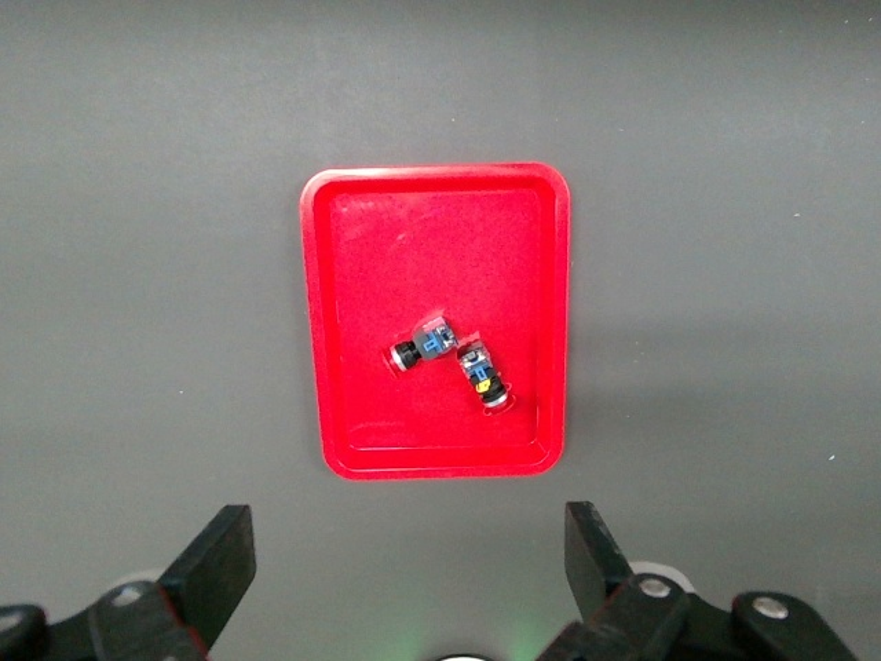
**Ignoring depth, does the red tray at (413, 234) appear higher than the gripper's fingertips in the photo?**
yes

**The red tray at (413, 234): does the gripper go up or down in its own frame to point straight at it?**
up

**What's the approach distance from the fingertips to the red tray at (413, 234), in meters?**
0.402 m

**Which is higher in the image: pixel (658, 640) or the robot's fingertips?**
the robot's fingertips

